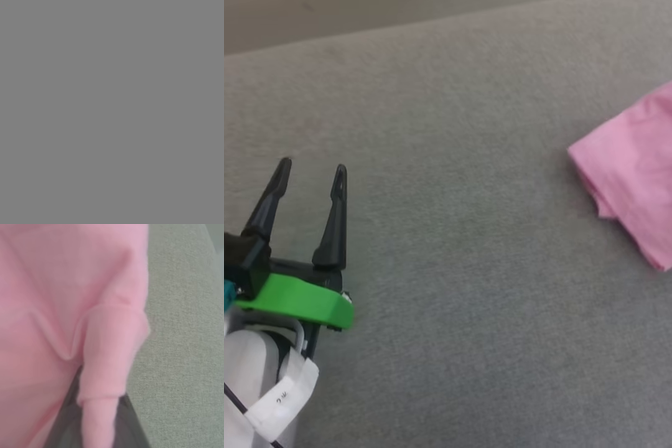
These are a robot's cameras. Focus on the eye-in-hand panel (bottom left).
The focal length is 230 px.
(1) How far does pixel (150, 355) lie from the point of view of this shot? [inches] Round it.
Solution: 8 inches.
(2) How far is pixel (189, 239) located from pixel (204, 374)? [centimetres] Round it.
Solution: 17 centimetres.
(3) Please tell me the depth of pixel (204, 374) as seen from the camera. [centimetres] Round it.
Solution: 24 centimetres.
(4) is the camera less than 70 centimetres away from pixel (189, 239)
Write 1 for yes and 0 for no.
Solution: 1
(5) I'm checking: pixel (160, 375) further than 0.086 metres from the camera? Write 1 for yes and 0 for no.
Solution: 1
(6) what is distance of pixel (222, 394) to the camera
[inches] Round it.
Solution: 10 inches.
